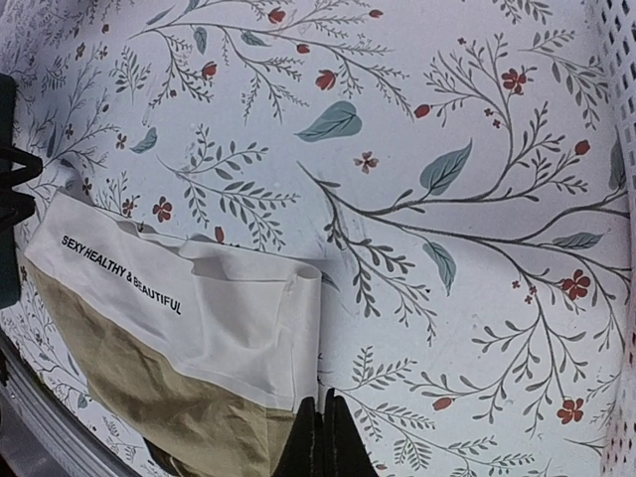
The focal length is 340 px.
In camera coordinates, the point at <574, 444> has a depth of 0.136 m.
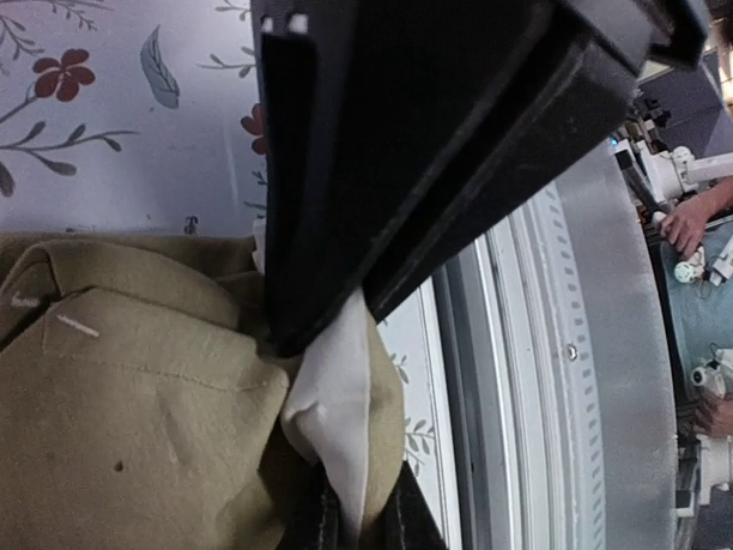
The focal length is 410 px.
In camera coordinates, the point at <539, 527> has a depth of 0.160 m.
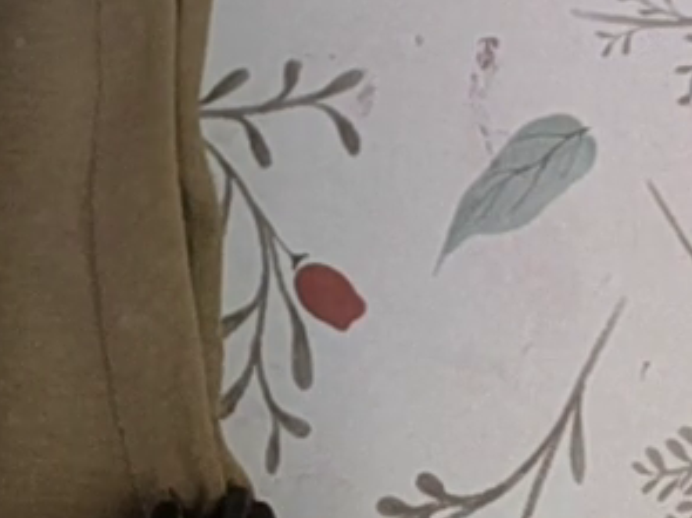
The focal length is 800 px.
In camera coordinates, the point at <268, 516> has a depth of 0.092 m.
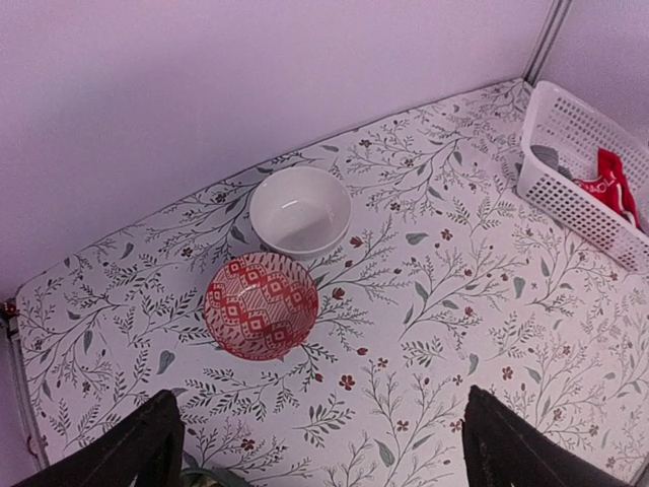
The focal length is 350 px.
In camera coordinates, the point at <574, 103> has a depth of 0.485 m.
